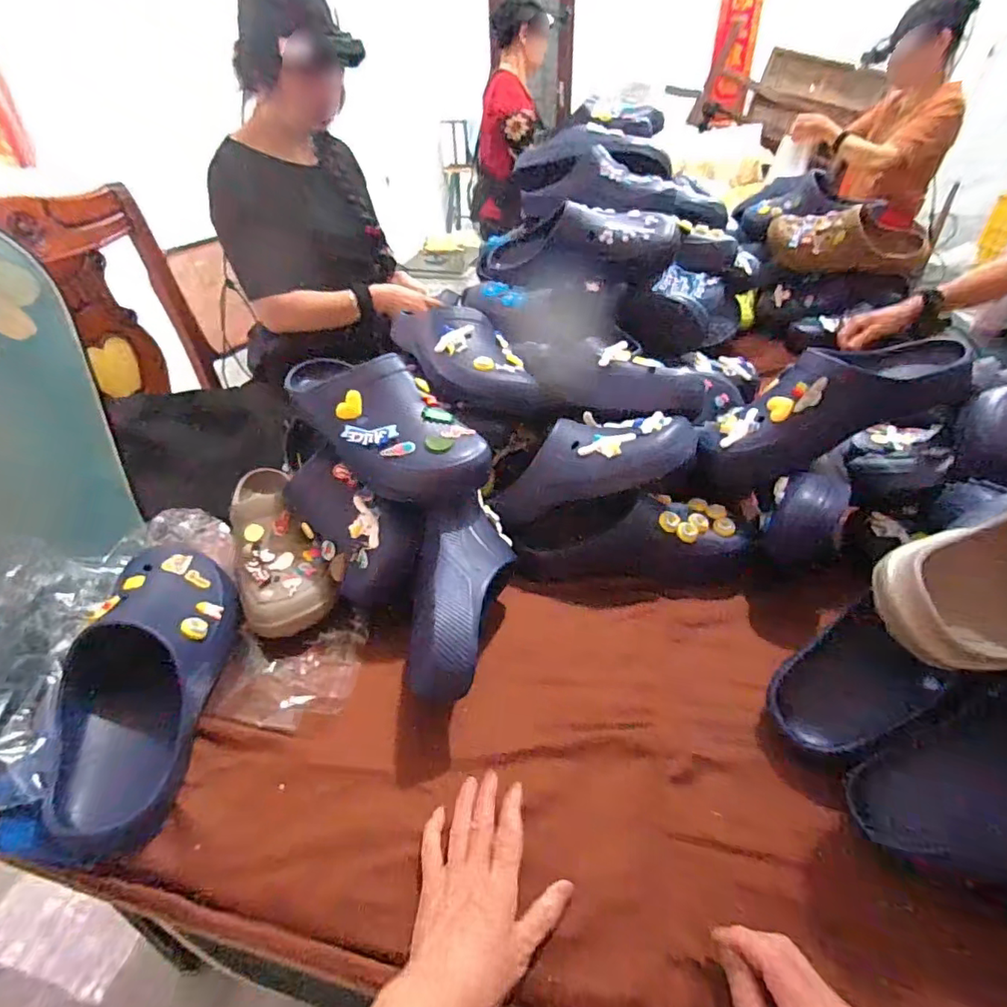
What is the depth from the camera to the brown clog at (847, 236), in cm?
110.5
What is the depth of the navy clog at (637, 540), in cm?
62.8
